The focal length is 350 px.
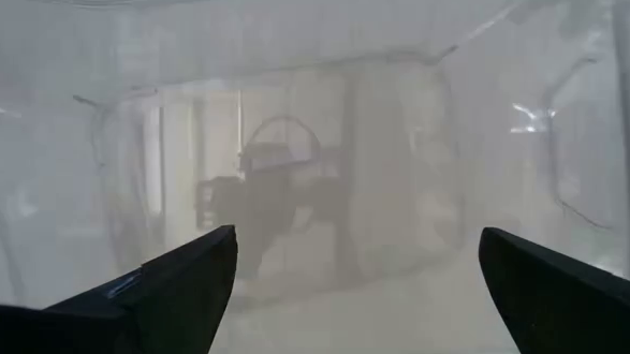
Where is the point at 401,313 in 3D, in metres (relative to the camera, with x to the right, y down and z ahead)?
(0.061, 0.096, 0.240)

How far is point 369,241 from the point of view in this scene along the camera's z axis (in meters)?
0.234

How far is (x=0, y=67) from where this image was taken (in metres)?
0.197

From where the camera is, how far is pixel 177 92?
8.33 inches

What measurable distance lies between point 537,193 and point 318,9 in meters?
0.201

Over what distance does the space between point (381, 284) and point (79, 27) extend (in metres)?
0.246

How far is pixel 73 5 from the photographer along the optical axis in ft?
0.659

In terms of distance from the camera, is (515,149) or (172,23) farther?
(515,149)

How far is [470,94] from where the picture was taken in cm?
23.9

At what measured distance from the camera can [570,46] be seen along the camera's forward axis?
248mm

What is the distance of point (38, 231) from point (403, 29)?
0.259m

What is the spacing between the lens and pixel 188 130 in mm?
214

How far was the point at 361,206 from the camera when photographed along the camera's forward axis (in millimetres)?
231

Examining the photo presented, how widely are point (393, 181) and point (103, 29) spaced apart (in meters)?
0.200

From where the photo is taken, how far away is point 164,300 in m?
0.067

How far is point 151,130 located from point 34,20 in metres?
0.087

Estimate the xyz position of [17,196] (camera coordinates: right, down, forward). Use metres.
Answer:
(-0.174, 0.012, 0.202)

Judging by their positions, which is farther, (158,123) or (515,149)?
(515,149)

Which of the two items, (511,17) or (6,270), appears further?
(511,17)

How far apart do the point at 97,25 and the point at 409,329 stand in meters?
0.279

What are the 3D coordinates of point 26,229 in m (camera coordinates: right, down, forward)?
(-0.171, 0.031, 0.203)
